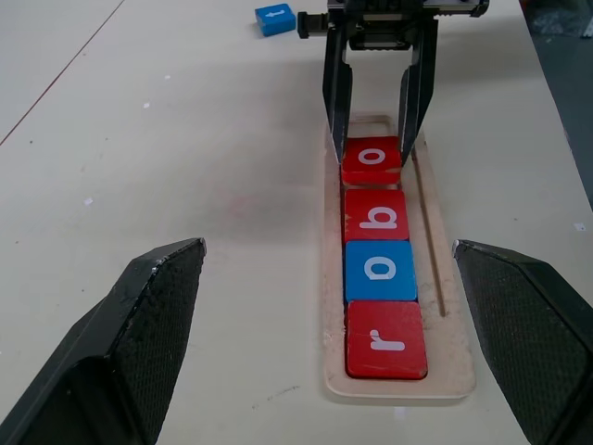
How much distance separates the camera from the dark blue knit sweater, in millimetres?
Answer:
dark blue knit sweater not found
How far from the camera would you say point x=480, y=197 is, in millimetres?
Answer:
about 190 mm
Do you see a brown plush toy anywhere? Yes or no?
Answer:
no
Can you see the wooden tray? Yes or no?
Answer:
yes
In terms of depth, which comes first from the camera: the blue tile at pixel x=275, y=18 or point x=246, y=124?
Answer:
point x=246, y=124
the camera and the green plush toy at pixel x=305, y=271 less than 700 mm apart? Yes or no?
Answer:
not visible
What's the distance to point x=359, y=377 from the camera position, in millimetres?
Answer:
about 143 mm
